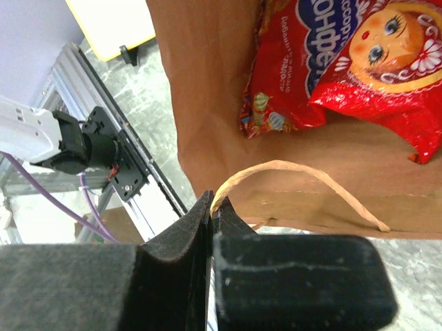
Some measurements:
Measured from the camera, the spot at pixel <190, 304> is 6.3 cm away.
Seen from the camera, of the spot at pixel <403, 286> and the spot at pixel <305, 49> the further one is the spot at pixel <403, 286>.
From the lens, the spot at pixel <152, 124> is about 48.4 cm away.
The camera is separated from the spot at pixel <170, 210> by 45.9 cm.
